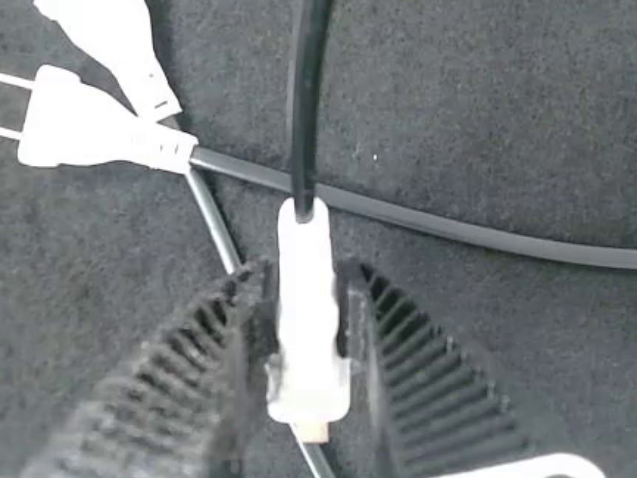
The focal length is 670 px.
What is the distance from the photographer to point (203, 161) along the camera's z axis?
0.17 m

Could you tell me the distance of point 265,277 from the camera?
0.401 feet

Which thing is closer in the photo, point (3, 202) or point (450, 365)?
point (450, 365)

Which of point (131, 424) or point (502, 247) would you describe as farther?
point (502, 247)

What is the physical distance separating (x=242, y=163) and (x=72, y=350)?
65mm

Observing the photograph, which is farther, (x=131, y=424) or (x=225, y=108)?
(x=225, y=108)

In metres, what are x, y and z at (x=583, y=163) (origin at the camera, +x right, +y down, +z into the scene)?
(0.065, -0.018, 0.161)

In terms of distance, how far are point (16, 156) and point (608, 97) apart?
0.491 ft

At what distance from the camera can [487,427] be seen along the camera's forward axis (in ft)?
0.29

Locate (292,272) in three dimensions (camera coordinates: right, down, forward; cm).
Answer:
(-0.5, 0.6, 12.4)

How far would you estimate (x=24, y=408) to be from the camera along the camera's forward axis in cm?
18.0

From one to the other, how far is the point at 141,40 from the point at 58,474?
0.381 ft

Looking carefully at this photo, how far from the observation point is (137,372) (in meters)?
0.10

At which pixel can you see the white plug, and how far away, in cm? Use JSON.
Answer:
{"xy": [309, 336], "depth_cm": 12.3}

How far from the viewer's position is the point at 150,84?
0.17m

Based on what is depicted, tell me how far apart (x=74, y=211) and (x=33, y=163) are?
15 millimetres

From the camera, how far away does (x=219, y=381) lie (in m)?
0.10

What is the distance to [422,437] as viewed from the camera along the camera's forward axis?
0.09 m
